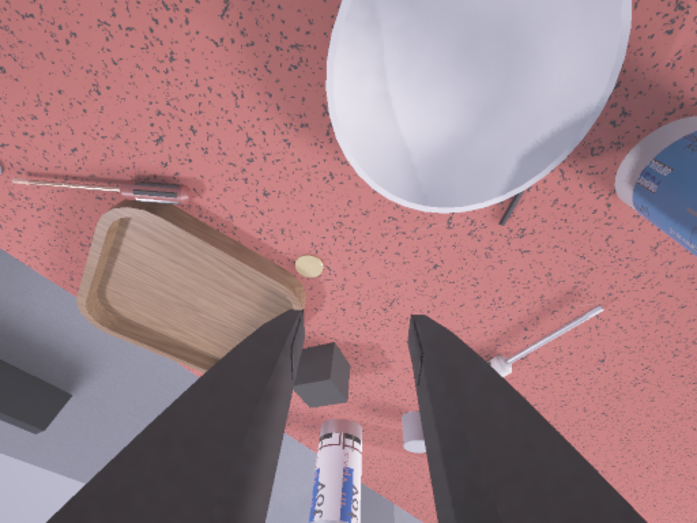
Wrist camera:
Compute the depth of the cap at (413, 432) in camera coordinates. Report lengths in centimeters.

32.1

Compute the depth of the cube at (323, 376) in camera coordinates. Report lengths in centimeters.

25.1

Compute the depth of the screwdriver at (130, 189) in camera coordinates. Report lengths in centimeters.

18.3

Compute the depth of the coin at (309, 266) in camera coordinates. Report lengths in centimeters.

22.1

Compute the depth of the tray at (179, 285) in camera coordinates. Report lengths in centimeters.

24.0

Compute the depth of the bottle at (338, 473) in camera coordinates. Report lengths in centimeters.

31.5

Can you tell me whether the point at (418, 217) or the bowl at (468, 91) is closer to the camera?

bowl at (468, 91)

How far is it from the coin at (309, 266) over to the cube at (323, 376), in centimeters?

9.3

